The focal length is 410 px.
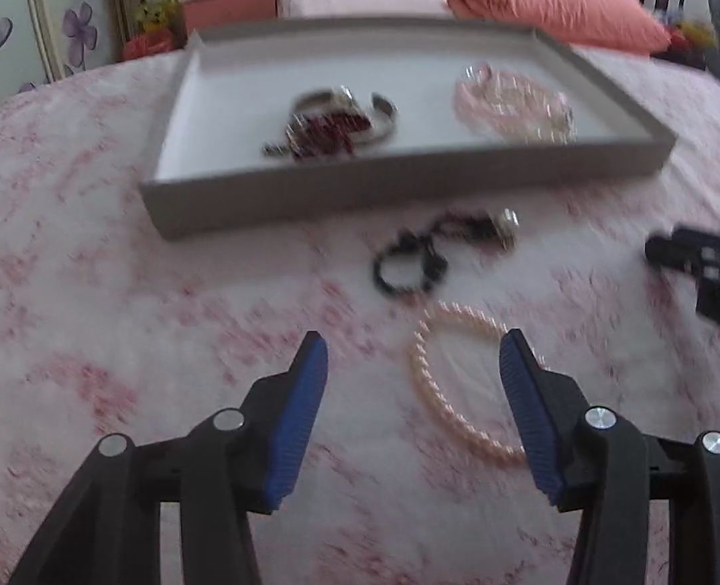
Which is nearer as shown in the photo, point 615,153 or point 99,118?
point 615,153

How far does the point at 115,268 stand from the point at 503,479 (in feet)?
0.613

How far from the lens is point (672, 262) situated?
0.160 meters

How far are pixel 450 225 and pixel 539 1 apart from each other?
115.5 centimetres

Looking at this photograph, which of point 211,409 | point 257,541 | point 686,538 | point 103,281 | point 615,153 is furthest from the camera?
point 615,153

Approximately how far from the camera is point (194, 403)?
0.460 ft

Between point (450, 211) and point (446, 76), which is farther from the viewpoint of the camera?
point (446, 76)

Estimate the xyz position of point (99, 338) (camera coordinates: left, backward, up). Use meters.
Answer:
(0.113, -0.152, -0.023)

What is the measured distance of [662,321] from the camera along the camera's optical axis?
16.0 centimetres

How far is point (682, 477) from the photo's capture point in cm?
5.8

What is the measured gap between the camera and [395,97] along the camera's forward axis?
26.2 centimetres

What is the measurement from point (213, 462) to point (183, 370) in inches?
3.43

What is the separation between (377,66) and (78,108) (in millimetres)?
261

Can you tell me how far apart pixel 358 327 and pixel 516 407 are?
0.251ft

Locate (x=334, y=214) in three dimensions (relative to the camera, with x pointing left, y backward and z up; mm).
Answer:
(12, -195, 37)

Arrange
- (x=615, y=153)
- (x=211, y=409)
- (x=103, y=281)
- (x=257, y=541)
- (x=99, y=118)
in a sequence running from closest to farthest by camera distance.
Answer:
1. (x=257, y=541)
2. (x=211, y=409)
3. (x=103, y=281)
4. (x=615, y=153)
5. (x=99, y=118)

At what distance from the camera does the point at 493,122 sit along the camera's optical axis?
24.0 centimetres

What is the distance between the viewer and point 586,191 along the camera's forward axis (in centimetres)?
21.3

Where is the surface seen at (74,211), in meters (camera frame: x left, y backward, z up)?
(0.168, -0.194, 0.040)

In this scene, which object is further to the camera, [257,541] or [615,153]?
[615,153]

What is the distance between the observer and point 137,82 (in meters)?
0.285

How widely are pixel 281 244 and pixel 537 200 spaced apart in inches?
5.40

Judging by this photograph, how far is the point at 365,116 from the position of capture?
0.760 feet
